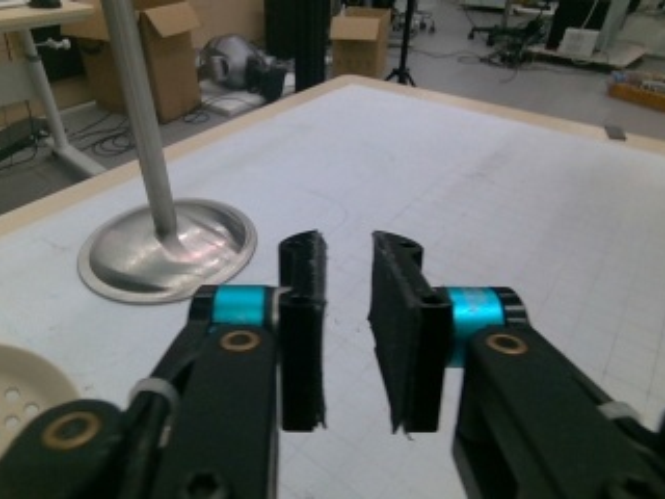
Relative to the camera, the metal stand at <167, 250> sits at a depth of 36.4 centimeters.
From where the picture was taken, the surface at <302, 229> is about 40.6 centimeters away.
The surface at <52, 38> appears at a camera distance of 170.0 centimeters.
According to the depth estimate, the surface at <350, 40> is 274.3 centimeters from the camera.
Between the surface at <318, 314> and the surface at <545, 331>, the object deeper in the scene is the surface at <545, 331>.
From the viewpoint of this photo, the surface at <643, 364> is 30.0 centimeters away.
